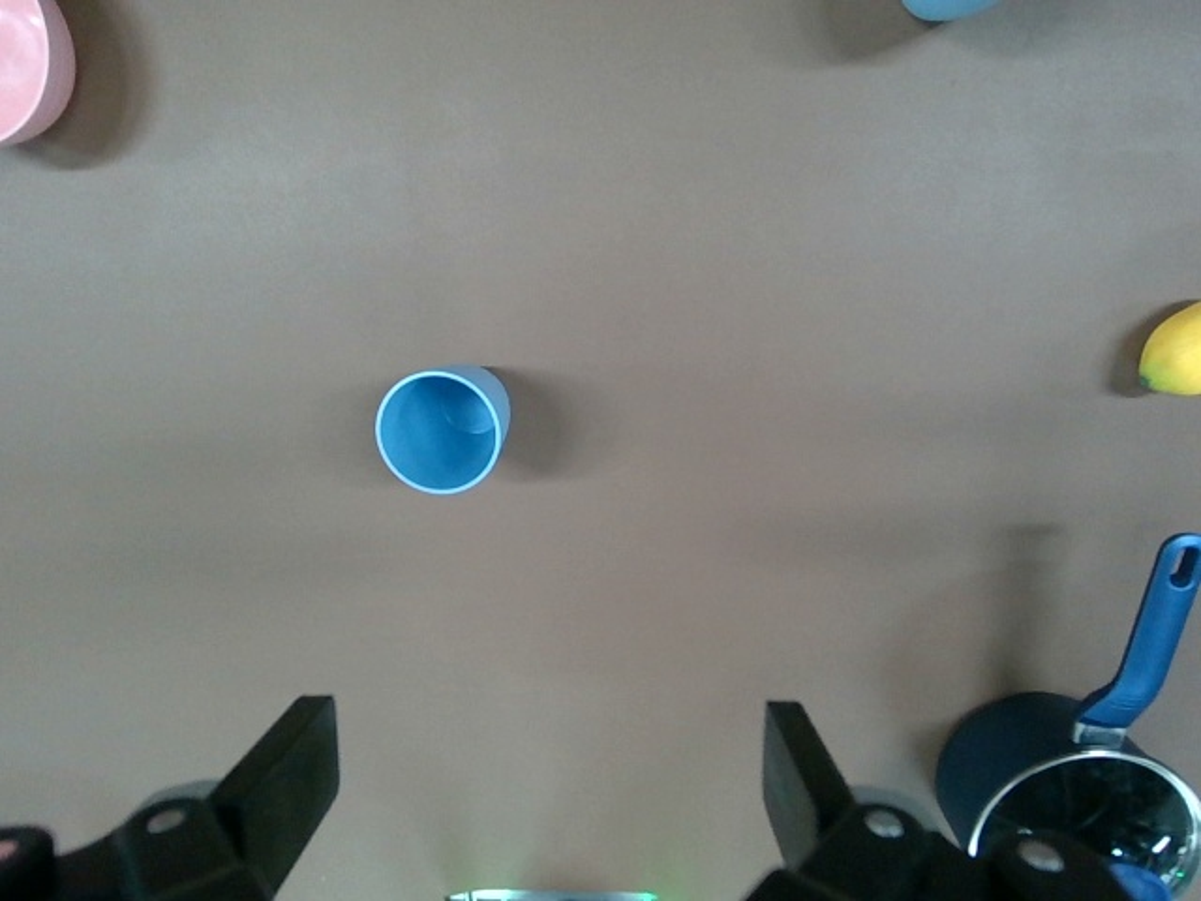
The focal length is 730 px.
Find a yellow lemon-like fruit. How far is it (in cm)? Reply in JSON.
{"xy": [1170, 366], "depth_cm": 48.8}
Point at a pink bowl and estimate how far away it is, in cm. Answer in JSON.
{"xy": [34, 38], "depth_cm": 49.0}
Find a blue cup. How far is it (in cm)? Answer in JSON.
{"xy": [443, 417], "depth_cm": 54.5}
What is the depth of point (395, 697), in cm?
62.5
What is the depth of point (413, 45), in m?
0.490
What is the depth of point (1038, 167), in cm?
49.4
